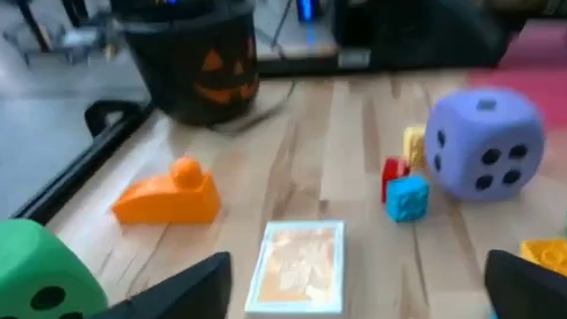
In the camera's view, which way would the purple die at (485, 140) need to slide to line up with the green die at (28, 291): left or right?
left
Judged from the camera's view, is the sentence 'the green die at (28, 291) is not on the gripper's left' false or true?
false
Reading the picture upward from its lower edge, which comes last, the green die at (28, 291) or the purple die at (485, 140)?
the purple die
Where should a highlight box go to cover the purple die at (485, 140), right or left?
right
